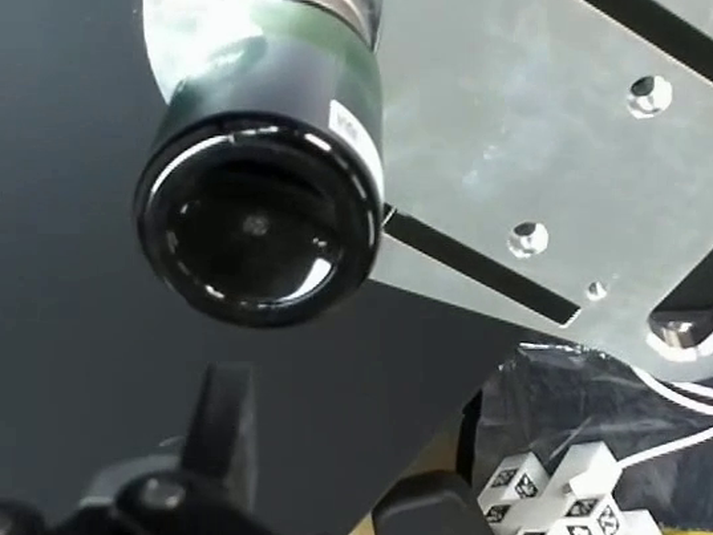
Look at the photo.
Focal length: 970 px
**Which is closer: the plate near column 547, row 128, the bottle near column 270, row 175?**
The bottle.

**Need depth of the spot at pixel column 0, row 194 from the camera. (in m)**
0.405m.

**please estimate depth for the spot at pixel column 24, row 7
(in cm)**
35.8cm.

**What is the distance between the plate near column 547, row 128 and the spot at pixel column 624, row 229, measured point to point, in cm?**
5.6cm.

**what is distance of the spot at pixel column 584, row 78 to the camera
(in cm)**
34.4cm.

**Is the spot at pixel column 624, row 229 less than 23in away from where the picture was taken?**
Yes.

